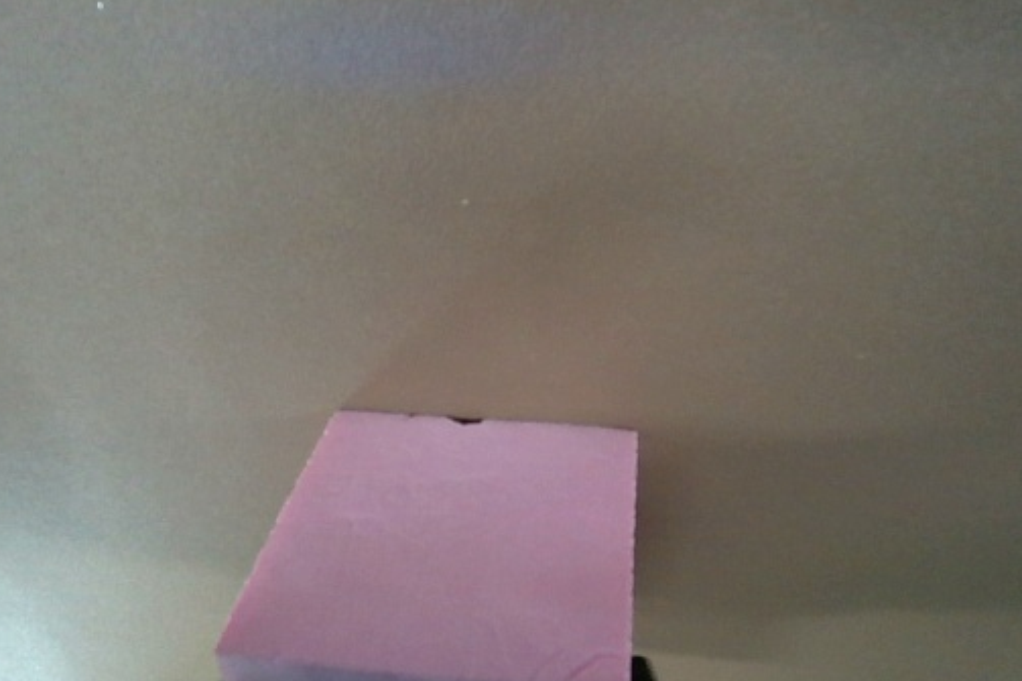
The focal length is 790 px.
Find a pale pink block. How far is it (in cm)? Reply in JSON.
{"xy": [427, 647], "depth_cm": 11.8}
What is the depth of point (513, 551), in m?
0.130
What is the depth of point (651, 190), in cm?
12.2
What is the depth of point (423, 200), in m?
0.128
